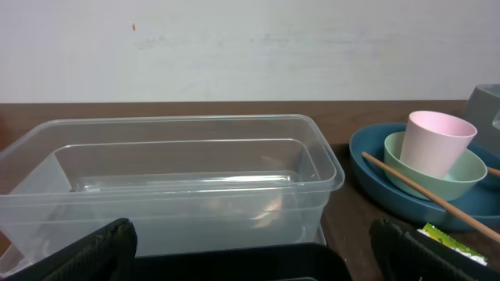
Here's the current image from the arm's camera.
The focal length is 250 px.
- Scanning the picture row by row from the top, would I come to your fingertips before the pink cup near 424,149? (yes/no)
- no
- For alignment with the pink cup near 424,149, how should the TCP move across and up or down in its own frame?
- right 22.0 centimetres; down 7.9 centimetres
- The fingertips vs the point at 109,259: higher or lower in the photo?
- higher
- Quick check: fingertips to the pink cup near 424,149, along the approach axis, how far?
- 21.3 centimetres
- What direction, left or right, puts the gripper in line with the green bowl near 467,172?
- right
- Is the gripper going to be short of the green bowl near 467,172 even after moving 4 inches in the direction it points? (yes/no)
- yes
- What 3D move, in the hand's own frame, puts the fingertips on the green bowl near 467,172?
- right 28.4 centimetres; down 11.0 centimetres; forward 20.9 centimetres
